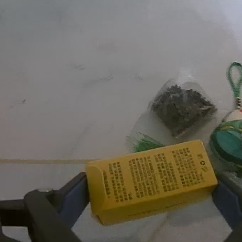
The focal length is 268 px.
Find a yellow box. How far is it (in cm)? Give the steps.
Position in the image: (151, 181)
Opposite edges: (89, 196), (212, 168)
Size in pixels = √((212 - 89)² + (196 - 168)²) = 126 px
Physical size ≈ 6.1 cm
Distance from the camera = focal length · physical size / size in pixels = 268 · 6.1 / 126 = 13.0 cm
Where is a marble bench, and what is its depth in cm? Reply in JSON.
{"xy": [88, 44], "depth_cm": 28.0}
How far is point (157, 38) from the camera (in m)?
0.30
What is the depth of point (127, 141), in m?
0.23
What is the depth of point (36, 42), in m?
0.27
